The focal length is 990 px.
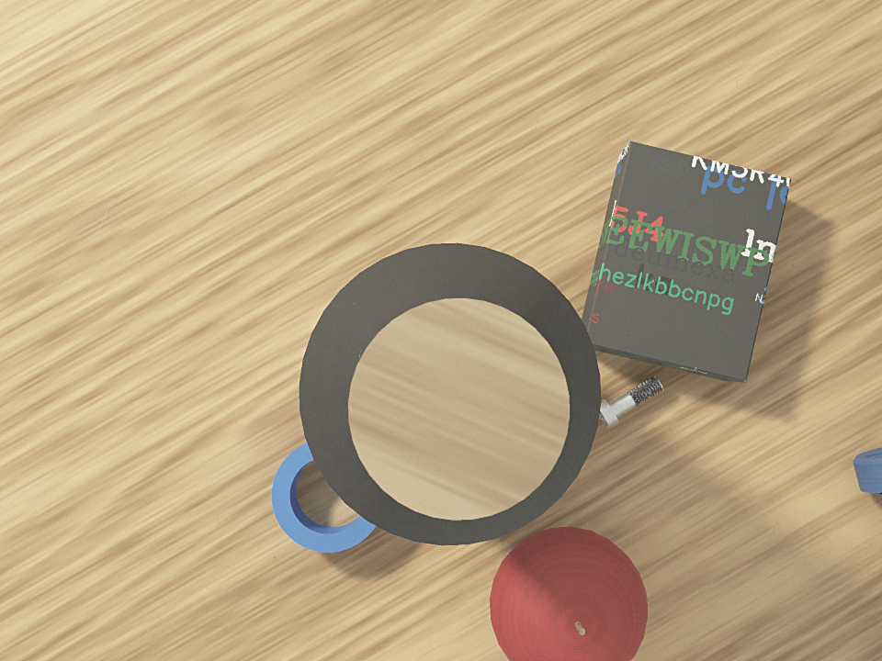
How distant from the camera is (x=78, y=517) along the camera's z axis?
0.432m

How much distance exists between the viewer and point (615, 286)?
41.0cm

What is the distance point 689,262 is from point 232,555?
0.761 ft

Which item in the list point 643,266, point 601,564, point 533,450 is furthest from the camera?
point 643,266

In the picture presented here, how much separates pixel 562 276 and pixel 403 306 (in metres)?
0.233

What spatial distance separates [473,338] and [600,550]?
27.3 cm

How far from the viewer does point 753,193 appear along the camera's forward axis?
412 mm

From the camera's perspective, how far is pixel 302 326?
436 mm

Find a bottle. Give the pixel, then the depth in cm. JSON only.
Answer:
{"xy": [449, 394], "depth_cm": 13.4}

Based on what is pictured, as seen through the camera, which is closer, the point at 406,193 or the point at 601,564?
the point at 601,564

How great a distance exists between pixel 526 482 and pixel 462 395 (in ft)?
0.048

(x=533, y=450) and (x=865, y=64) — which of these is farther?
(x=865, y=64)

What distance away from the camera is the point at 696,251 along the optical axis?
411mm

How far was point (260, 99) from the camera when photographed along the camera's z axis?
0.441 m

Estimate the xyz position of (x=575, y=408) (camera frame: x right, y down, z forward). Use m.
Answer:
(0.031, 0.018, 0.228)

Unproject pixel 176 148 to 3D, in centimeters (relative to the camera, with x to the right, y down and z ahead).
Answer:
(-11.7, -8.1, 44.0)

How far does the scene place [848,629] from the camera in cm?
43.0

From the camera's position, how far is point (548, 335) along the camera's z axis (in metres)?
0.220
